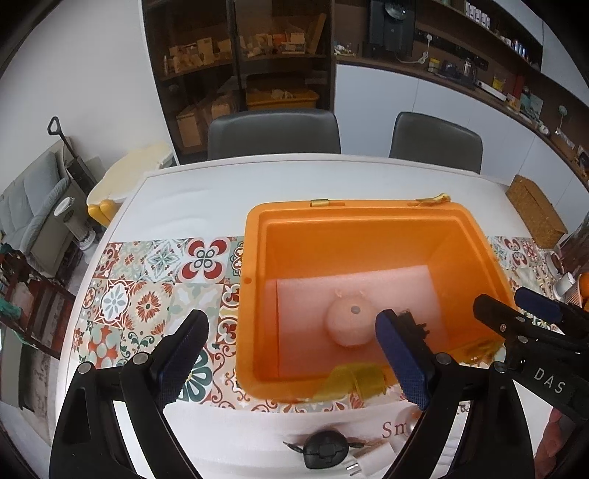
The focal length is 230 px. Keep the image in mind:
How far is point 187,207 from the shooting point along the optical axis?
18.63 inches

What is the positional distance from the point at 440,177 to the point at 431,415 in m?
0.692

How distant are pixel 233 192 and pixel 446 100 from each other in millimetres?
1114

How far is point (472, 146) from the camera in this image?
53.4cm

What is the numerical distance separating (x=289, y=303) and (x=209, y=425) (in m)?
0.213

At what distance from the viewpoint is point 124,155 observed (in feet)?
4.269

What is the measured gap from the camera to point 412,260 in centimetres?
32.3

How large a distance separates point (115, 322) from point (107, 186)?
4.072 ft

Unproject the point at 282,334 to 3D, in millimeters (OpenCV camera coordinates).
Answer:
(-12, 114, 292)

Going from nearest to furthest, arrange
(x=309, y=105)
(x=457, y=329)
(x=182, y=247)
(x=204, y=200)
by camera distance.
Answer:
(x=457, y=329) → (x=182, y=247) → (x=204, y=200) → (x=309, y=105)

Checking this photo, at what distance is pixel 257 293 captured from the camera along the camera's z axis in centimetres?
18.9

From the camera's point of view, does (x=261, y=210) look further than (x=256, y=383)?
Yes

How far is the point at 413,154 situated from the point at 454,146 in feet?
0.558

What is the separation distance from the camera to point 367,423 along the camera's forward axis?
0.219 metres

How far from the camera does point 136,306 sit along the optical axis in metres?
0.326

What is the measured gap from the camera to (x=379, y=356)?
26.7 centimetres

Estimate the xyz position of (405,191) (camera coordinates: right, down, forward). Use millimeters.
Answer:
(276, -144, 492)

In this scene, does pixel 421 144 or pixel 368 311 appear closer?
pixel 368 311

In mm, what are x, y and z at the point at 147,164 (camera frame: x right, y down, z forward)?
(-912, -540, 1137)

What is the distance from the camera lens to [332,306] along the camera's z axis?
288 mm

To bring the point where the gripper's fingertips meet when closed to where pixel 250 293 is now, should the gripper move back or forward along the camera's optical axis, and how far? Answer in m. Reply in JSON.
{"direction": "forward", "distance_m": 0.053}

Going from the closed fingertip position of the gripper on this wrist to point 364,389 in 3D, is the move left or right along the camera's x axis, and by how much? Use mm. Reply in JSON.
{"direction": "right", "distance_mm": 50}

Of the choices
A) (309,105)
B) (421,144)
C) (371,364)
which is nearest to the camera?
(371,364)

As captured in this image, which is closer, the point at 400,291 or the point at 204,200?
the point at 400,291

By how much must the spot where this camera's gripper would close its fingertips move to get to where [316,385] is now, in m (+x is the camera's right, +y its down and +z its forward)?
(0.017, 0.058, 0.005)

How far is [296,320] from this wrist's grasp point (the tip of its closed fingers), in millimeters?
185

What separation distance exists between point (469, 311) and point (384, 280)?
0.147m
